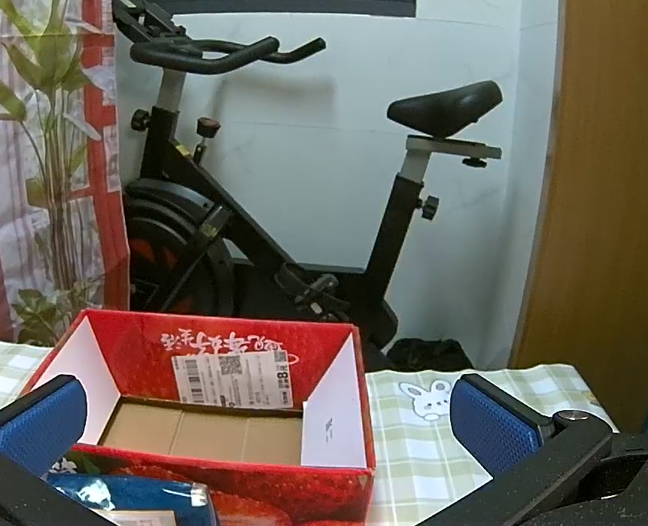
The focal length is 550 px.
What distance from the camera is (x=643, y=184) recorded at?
2.538 feet

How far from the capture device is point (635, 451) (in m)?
0.077

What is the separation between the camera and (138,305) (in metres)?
1.417

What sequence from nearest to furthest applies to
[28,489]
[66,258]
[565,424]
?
[28,489] < [565,424] < [66,258]

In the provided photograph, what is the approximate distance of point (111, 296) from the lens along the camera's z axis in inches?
48.82

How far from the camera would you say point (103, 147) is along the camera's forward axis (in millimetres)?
1128

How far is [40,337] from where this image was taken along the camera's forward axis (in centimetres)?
100.9

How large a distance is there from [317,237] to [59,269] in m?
0.746

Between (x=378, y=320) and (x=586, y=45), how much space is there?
2.654 feet

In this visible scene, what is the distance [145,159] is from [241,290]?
1.335ft

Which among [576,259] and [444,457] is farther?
[576,259]

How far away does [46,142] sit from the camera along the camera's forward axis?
95.1cm

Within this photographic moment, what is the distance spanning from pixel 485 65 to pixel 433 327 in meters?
0.750

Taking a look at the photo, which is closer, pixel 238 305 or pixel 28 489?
pixel 28 489

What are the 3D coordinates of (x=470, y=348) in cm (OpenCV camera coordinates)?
(43.5, 25.0, 161.4)

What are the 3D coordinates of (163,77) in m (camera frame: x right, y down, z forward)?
(-0.370, -0.434, 1.230)

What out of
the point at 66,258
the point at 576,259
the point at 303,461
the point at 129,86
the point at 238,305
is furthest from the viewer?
the point at 238,305

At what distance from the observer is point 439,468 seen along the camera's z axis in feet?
1.896

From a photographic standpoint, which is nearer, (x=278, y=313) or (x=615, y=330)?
(x=615, y=330)

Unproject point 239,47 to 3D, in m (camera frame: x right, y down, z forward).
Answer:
(-0.208, -0.552, 1.355)

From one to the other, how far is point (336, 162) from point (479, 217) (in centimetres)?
41.4

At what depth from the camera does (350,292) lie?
1.306 m

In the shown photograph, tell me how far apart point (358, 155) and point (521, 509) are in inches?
57.29
